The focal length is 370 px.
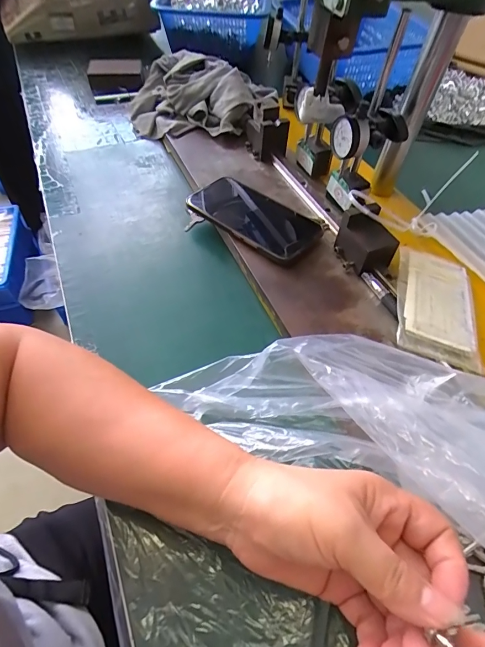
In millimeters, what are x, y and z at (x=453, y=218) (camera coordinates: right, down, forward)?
(270, -134, 475)

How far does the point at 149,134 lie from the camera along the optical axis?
608 millimetres

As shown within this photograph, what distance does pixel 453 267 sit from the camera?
0.401m

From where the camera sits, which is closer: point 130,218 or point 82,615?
point 82,615

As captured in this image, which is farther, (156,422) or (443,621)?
(156,422)

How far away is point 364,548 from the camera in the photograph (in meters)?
0.180

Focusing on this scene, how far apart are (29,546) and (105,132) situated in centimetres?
59.8

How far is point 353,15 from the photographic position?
298 millimetres

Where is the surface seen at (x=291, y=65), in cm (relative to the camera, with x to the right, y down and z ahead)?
(7.8, -41.1, 59.3)

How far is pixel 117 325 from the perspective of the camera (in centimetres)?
41.5

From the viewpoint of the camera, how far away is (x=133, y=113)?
608 millimetres

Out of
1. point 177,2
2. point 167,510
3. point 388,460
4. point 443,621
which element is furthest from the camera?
point 177,2

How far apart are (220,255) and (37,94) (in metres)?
0.570

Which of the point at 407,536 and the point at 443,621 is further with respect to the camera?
the point at 407,536

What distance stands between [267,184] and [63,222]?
10.63 inches

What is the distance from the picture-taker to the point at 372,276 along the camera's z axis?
1.274 feet

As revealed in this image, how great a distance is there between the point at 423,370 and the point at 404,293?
0.138 meters

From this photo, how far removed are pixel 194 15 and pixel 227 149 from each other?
0.308 m

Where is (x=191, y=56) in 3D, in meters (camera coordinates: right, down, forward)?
(-0.081, -0.426, 0.592)

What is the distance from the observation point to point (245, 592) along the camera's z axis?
0.242 meters

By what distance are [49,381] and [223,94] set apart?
0.492 meters

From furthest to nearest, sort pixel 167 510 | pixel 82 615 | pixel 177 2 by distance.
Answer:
pixel 177 2, pixel 82 615, pixel 167 510

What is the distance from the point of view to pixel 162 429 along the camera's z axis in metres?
0.239
